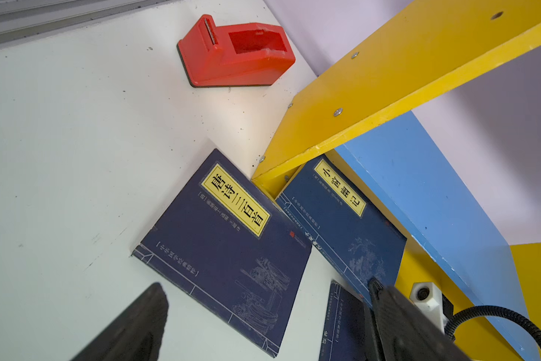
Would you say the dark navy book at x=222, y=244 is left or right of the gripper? Left.
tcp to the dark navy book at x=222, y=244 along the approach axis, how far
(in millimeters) 147 millimeters.
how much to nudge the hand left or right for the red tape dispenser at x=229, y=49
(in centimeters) 5.4 centimeters to the left.
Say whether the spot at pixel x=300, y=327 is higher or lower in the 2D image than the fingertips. Lower.
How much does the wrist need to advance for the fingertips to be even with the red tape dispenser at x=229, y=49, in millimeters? 278 millimeters.
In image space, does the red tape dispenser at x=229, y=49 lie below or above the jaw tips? Above.
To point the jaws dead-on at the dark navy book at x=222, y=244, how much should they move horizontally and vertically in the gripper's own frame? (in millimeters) 56 millimeters to the left and 127 millimeters down.
